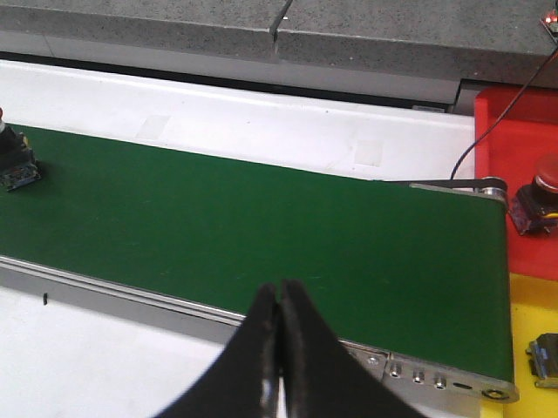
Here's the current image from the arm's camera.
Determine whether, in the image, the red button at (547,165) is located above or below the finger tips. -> above
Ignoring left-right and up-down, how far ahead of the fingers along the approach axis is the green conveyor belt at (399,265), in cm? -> 19 cm
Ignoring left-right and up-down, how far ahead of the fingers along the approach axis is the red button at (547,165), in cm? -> 26 cm
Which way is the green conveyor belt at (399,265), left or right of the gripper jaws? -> right
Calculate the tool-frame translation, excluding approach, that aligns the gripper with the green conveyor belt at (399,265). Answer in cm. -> right: 9 cm / down: 9 cm
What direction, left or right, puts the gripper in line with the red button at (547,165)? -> right
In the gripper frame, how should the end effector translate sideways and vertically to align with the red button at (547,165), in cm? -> right: 22 cm / down: 3 cm
